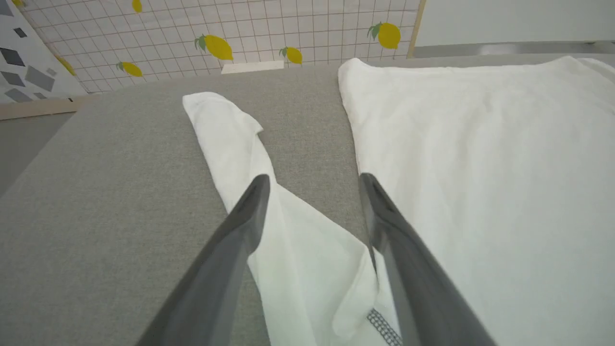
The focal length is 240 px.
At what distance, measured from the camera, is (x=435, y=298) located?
6.5cm

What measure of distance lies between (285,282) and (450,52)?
1.266 meters

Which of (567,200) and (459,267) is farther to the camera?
(567,200)

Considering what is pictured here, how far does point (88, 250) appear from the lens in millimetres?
200

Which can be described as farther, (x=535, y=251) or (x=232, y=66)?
(x=232, y=66)

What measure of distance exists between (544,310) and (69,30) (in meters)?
1.241

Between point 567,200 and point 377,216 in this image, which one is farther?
point 567,200

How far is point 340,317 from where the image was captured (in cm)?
15.6

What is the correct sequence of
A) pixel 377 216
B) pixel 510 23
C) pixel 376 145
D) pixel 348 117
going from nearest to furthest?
pixel 377 216 < pixel 376 145 < pixel 348 117 < pixel 510 23

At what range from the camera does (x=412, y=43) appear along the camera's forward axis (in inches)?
33.40

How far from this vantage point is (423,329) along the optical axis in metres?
0.061

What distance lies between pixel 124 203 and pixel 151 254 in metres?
0.072

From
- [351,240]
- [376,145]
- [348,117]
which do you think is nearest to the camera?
[351,240]

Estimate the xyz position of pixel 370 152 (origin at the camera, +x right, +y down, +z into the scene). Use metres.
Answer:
(0.065, -0.013, 0.239)

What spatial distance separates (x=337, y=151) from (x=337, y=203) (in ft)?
0.204

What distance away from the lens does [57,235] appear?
21.3 cm

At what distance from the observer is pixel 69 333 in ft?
0.524

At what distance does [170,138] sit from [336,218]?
0.730 ft

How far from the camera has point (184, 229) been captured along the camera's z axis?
0.667 feet

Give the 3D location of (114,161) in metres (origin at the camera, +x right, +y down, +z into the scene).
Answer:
(-0.222, -0.004, 0.270)

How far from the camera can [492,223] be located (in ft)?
0.608

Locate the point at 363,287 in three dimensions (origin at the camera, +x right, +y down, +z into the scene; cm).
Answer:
(4.1, 8.7, 16.6)

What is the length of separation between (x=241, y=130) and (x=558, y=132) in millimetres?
349
